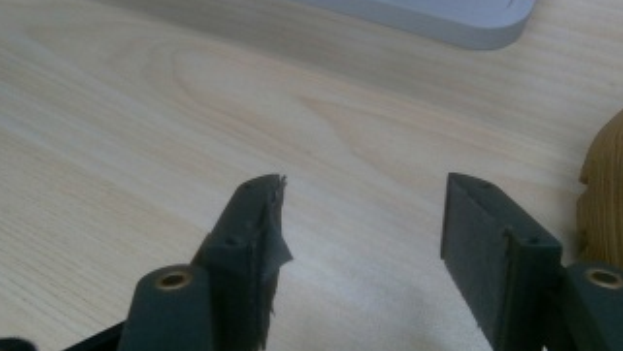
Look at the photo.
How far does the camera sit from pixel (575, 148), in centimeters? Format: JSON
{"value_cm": 15.4}
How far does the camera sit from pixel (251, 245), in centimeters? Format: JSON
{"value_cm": 7.1}
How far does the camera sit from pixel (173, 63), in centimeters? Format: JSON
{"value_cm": 20.0}
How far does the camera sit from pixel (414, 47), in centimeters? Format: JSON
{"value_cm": 18.9}
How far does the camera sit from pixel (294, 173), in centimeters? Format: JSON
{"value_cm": 16.2}
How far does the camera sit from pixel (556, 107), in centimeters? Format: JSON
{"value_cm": 16.5}
